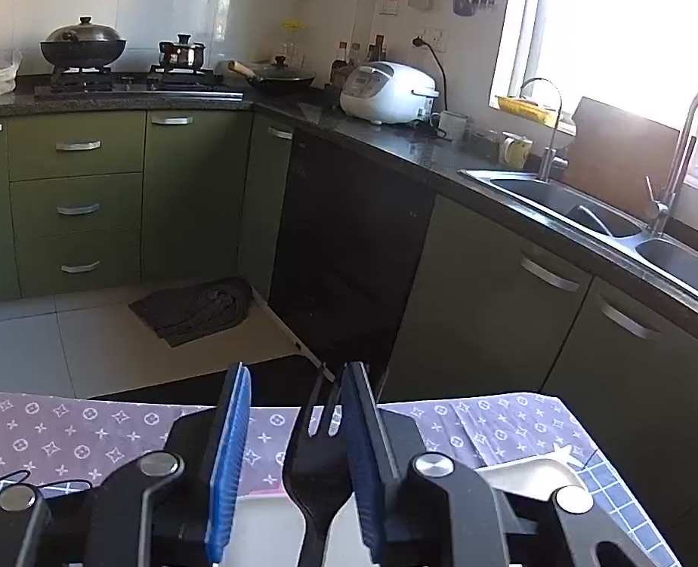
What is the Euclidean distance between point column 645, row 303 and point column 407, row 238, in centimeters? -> roughly 58 cm
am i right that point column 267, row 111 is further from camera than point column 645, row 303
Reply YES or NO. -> YES.
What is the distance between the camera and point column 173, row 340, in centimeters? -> I'd estimate 154 cm.
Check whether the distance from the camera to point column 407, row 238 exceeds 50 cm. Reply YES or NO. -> YES.
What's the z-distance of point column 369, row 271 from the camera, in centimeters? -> It's roughly 123 cm from the lens.
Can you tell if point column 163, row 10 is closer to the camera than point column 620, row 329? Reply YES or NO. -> NO.
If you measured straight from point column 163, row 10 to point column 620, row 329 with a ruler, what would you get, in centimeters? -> Best guess: 199 cm.
